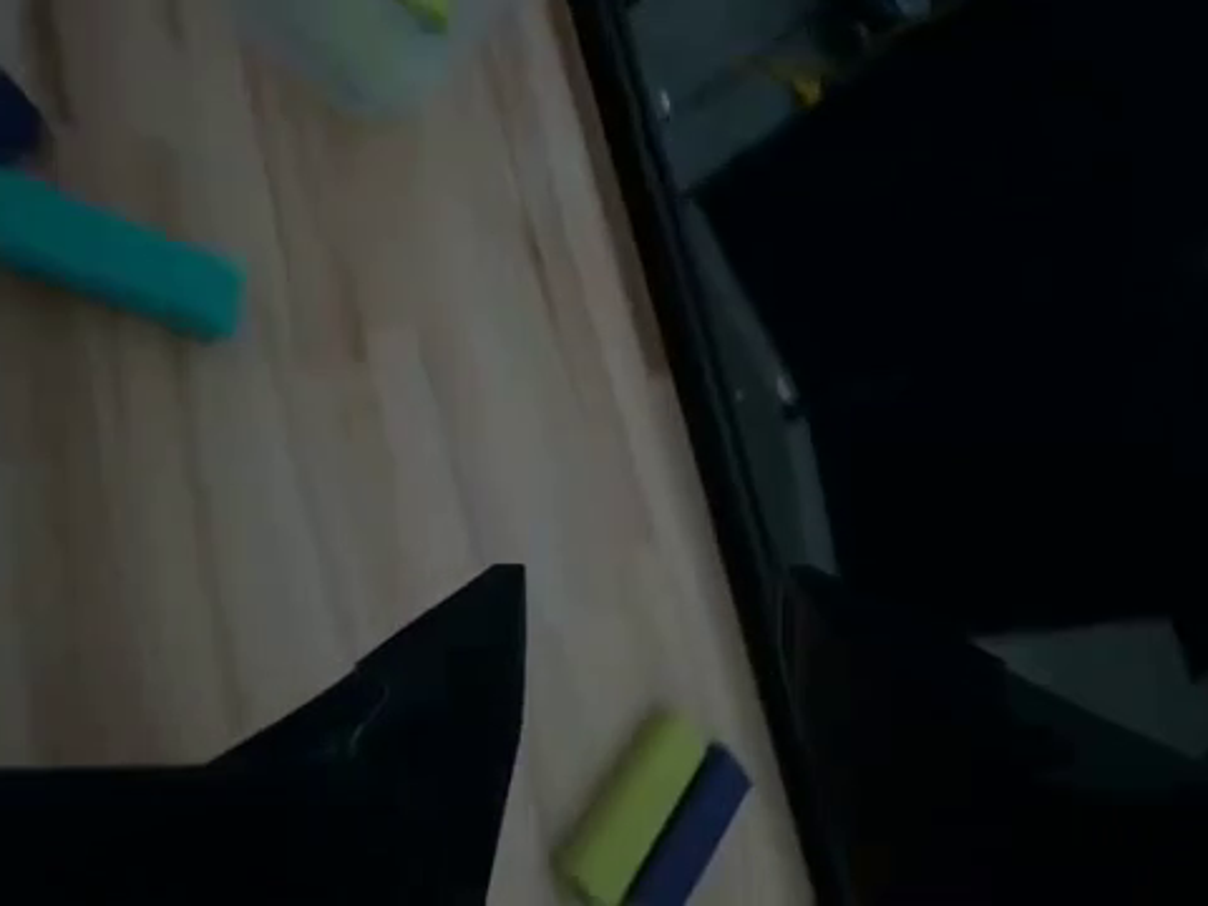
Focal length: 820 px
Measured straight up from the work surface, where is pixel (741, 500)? About 1.6 cm
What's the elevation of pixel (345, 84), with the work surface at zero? About 0.0 cm
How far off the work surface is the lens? About 26.3 cm
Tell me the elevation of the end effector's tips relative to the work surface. About 18.1 cm
